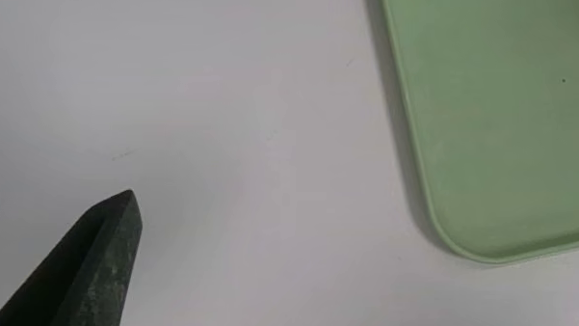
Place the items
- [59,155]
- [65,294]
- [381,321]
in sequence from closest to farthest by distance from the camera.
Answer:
[65,294] → [381,321] → [59,155]

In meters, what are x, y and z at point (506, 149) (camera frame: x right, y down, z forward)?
(0.114, -0.007, 0.324)

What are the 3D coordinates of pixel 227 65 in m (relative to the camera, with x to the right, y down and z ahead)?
(-0.032, -0.050, 0.338)

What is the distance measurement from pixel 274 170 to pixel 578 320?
17.8cm

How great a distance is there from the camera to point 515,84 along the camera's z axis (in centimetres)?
32.9

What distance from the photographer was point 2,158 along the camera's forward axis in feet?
1.096

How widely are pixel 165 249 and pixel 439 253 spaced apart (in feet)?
0.468

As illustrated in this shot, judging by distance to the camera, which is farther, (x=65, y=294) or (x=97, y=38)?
(x=97, y=38)

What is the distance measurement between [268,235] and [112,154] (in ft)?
0.301

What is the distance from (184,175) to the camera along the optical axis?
0.329m

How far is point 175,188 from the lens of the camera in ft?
1.077

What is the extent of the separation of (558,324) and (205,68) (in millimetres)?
228

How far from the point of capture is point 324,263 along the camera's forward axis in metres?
0.319

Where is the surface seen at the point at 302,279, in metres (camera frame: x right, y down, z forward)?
(0.007, 0.060, 0.318)

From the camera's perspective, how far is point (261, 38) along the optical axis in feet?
1.114

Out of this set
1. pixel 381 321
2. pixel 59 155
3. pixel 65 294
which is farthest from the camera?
pixel 59 155

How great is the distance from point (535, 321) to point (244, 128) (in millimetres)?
183

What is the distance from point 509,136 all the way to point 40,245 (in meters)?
0.251

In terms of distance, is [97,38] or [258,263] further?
[97,38]

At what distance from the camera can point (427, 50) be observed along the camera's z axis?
0.334m

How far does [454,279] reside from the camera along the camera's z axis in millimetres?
315

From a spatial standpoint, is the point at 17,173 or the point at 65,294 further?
the point at 17,173

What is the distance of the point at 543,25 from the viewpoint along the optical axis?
33.3 cm
